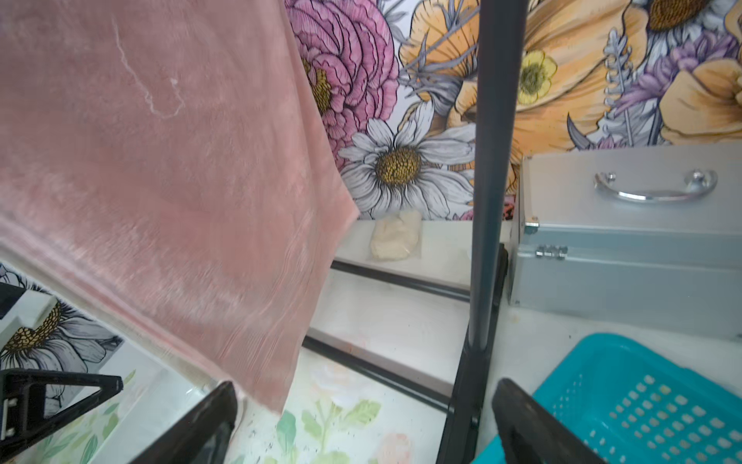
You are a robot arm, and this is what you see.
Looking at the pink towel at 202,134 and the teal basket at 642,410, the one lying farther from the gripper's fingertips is the teal basket.
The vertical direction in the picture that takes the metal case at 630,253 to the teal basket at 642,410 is down.
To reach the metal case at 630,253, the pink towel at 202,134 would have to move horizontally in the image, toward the right.
